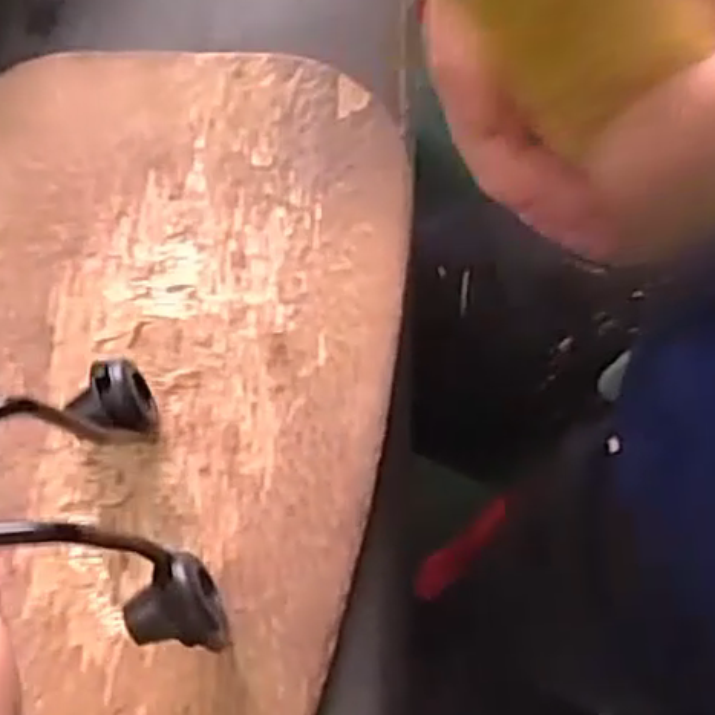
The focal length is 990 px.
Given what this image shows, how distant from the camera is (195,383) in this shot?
16.15 inches

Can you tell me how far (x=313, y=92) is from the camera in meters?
0.445

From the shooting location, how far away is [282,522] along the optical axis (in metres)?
0.392

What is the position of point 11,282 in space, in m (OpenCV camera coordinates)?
(-0.149, -0.032, 0.422)

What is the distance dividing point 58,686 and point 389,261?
21.8 centimetres

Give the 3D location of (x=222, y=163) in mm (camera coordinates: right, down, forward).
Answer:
(-59, -85, 437)

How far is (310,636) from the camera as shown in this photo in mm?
381

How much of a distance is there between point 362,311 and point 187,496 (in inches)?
4.11

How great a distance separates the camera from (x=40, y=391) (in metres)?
0.405

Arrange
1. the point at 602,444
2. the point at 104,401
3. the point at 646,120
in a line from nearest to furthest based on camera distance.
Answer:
the point at 646,120
the point at 104,401
the point at 602,444

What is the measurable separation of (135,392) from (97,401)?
0.050ft

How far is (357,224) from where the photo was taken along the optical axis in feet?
1.406

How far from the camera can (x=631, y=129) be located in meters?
0.209

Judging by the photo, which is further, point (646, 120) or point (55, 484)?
point (55, 484)

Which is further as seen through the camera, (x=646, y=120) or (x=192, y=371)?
(x=192, y=371)

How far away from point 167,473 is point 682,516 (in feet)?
0.725

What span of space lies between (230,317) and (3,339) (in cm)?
9.7

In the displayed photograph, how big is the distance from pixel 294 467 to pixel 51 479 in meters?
0.100

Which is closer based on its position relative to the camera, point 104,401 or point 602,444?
point 104,401

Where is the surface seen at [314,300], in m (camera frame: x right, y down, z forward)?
(-0.018, -0.024, 0.419)

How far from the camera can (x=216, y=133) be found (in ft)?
1.447

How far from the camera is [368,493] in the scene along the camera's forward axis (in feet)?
1.302

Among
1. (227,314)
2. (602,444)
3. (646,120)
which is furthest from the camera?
(602,444)
